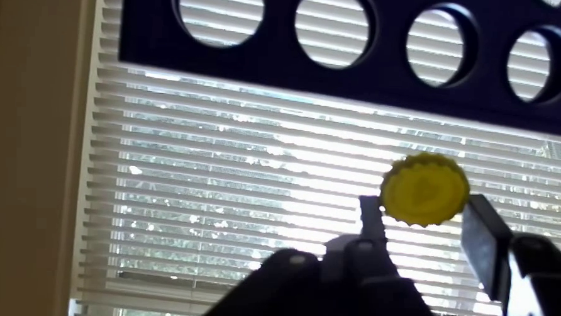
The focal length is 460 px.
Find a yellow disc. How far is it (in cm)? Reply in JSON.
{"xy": [426, 185], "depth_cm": 16.3}
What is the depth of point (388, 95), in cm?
14.9
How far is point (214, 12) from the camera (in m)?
0.691
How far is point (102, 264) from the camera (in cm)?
74.7
